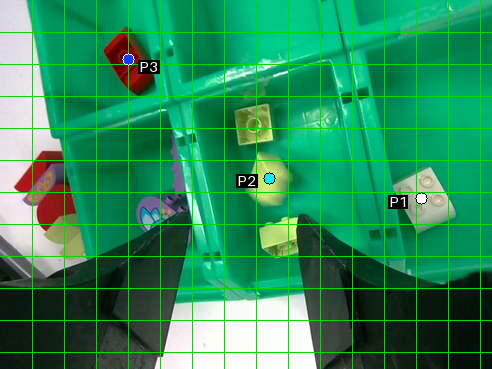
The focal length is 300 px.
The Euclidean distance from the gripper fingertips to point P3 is 23 cm.
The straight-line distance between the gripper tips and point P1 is 16 cm.
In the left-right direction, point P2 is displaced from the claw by 2 cm right.
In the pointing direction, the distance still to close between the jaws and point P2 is 8 cm.
